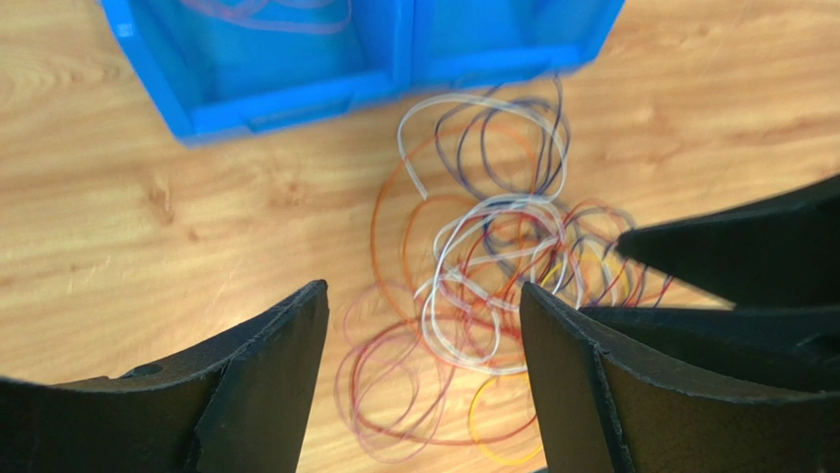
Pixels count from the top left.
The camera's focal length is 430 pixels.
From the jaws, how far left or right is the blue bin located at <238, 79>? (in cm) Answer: 13.9 cm left
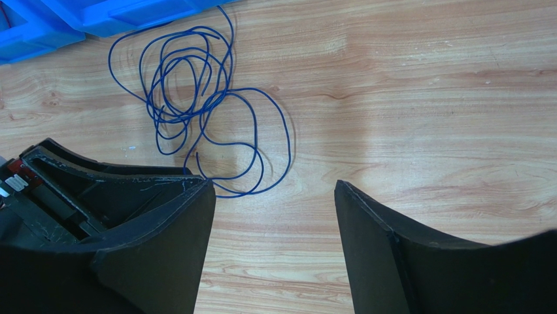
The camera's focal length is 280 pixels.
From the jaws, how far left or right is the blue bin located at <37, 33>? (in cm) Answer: 22.1 cm left
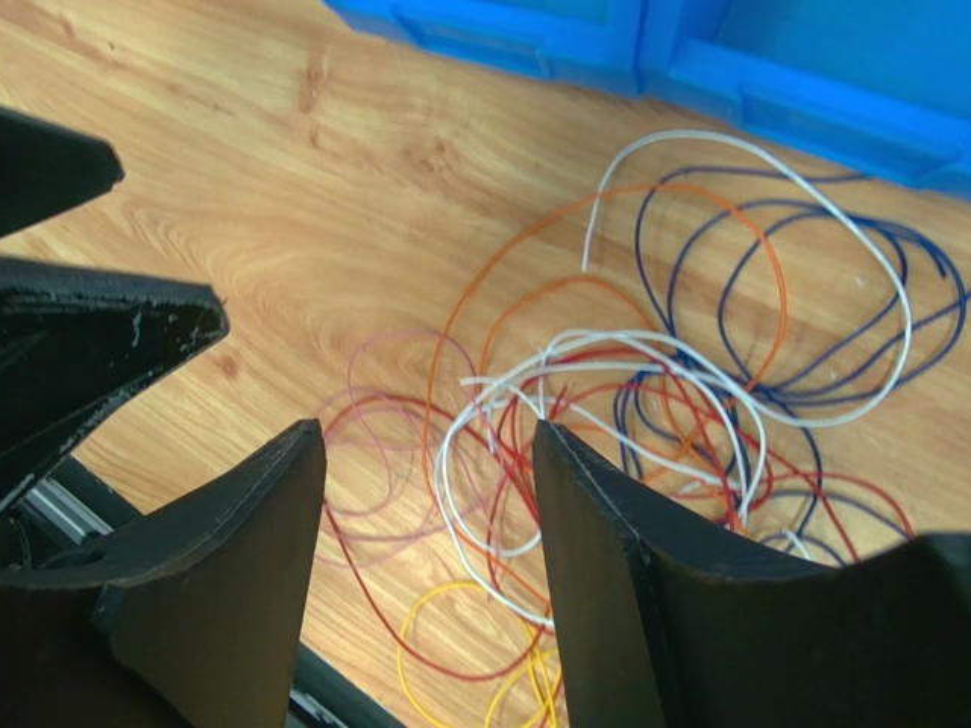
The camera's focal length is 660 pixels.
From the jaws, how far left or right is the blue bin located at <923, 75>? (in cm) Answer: 19.8 cm right
